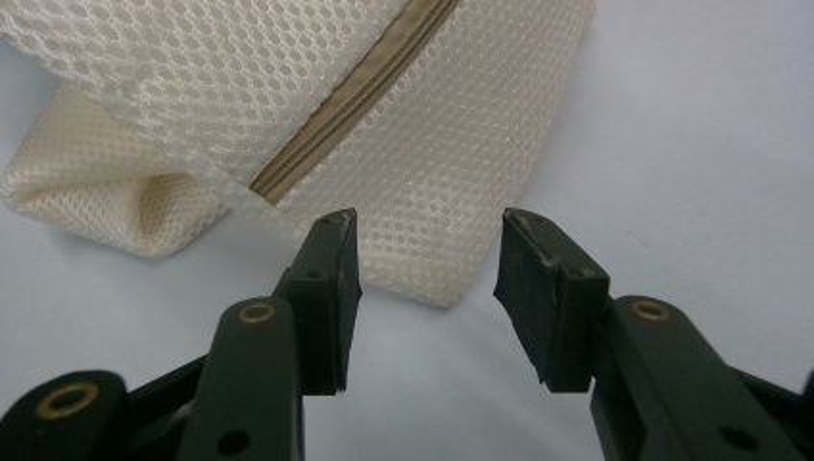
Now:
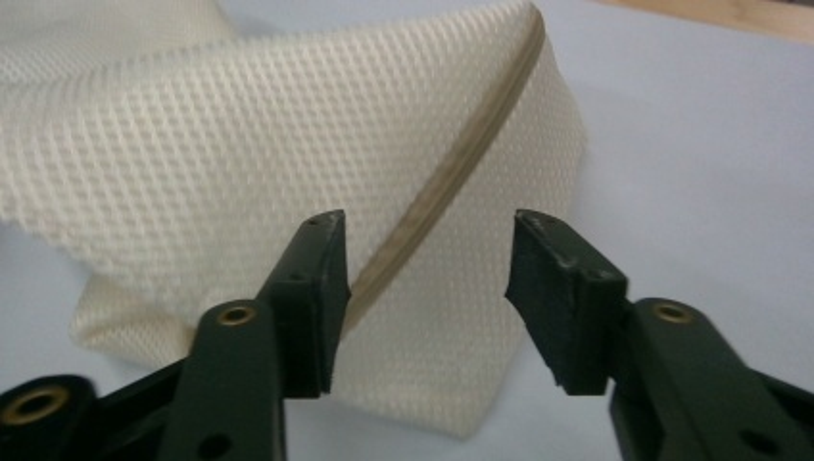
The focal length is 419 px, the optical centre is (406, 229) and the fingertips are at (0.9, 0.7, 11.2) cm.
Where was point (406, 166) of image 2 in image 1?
out of view
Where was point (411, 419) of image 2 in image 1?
[387, 282]
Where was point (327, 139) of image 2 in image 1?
out of view
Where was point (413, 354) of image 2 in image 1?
[392, 205]
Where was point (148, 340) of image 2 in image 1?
[94, 209]
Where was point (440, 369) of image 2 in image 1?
[422, 225]
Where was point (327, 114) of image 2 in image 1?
out of view
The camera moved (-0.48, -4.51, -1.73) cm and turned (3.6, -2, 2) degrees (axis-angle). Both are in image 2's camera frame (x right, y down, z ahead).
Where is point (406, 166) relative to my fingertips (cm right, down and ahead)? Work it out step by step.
In image 1: out of view, so can't triangulate
Depth by eye ≈ 15.4 cm
Right of the camera = (x − centre x) × depth / focal length = (406 − 406) × 15.4 / 419 = 0.0 cm
Down from the camera = (y − centre y) × depth / focal length = (166 − 229) × 15.4 / 419 = -2.3 cm
Offset = (right, down, depth) − fingertips = (0.0, -2.3, 15.4) − (0.9, 0.7, 11.2) = (-0.9, -3.0, 4.2) cm
Would closing now pinch that exact spot? no
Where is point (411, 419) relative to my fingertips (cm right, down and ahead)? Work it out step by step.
In image 1: (387, 282)
Lens distortion: small
With the camera's turn undone = (387, 282) rotated by (-3.6, 2, -2) degrees = (404, 309)
Parallax in y = 309 − 419 = -110 px
Pixels from centre = 309 − 229 = 80 px
Depth = (focal length × move down − pixels from centre × move ahead) / parallax = (419 × (-4.51) − 80 × (-1.73)) / (-110) = (-1889.69 − (-138.4)) / (-110) = -1751.29 / (-110) = 15.9 cm
Right of the camera = (x − centre x) × depth / focal length = (411 − 406) × 15.9 / 419 = 0.2 cm
Down from the camera = (y − centre y) × depth / focal length = (419 − 229) × 15.9 / 419 = 7.2 cm
Offset = (right, down, depth) − fingertips = (0.2, 7.2, 15.9) − (0.9, 0.7, 11.2) = (-0.7, 6.5, 4.7) cm
Would closing now pinch that exact spot? no
